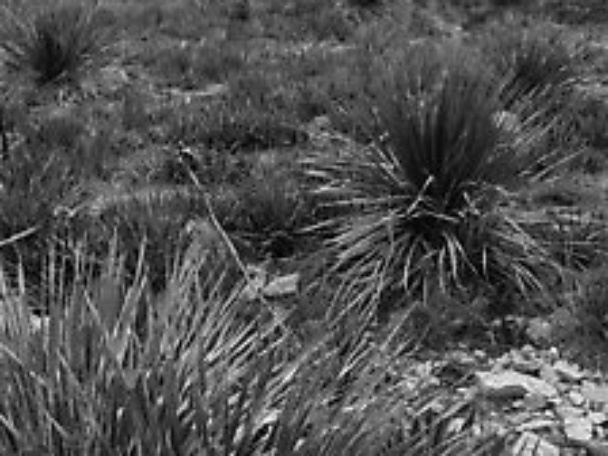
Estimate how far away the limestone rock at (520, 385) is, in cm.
457.4
